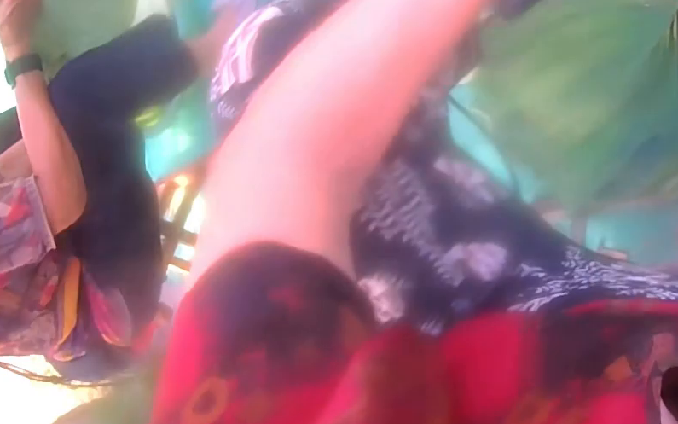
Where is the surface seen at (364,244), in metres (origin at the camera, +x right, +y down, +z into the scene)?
(0.019, 0.024, 0.391)

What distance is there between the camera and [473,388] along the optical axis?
0.232 metres

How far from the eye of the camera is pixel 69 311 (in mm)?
773

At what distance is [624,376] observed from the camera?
20.0 centimetres

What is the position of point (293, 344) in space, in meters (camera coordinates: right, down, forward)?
(-0.022, 0.056, 0.221)

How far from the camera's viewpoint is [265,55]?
35.5 cm

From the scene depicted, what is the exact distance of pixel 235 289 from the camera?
0.735 feet

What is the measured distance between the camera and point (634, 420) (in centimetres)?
19.1

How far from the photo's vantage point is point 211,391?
20.2 cm

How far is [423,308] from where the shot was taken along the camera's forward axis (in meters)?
0.397

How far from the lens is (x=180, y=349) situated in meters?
0.227
